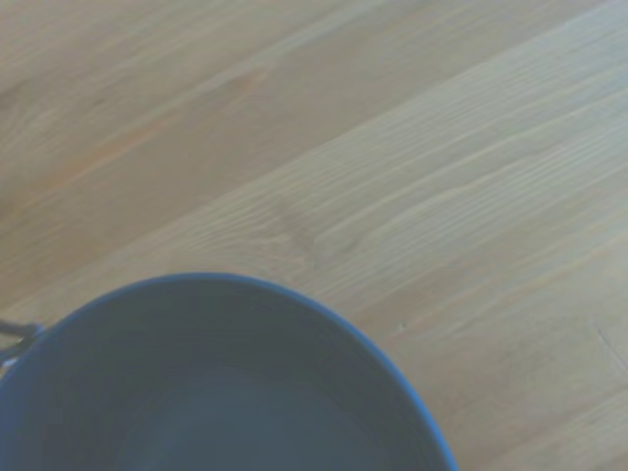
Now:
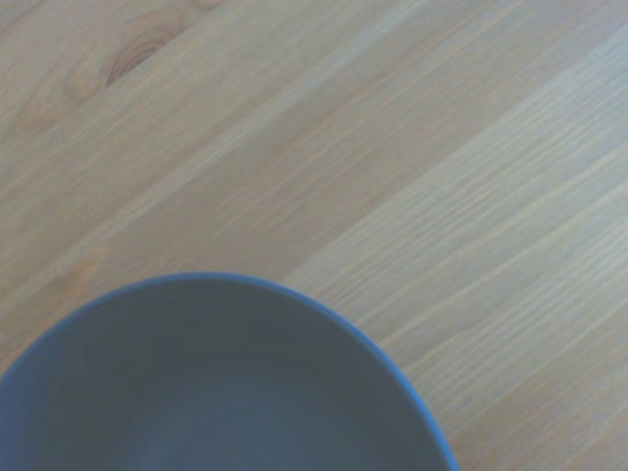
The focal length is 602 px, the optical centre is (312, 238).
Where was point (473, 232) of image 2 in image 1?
[548, 88]
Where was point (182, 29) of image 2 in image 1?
out of view
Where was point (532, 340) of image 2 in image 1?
[579, 170]
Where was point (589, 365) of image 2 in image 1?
[618, 191]
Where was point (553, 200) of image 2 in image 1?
[612, 73]
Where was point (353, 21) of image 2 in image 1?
out of view
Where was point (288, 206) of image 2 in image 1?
[409, 53]
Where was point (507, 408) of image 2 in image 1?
[553, 214]
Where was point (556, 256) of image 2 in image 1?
[607, 113]
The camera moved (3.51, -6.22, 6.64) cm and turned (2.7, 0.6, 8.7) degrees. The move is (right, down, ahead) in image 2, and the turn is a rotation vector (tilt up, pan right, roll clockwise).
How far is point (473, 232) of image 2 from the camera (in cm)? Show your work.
Same point in image 1: (548, 88)
Lens distortion: small
Corrected for the turn = (548, 88) rotated by (-2.7, -0.6, -8.7) degrees = (515, 85)
Shift in y = 85 - 232 = -147 px
Pixels from centre = 85 - 238 = -153 px
Depth = (focal length * move down - pixels from centre * move ahead) / shift = (602 * (-6.22) - (-153) * 6.64) / (-147) = (-3744.44 - (-1015.92)) / (-147) = -2728.52 / (-147) = 18.6 cm
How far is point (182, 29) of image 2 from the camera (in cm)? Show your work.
Same point in image 1: out of view, so can't triangulate
Depth: about 21.8 cm
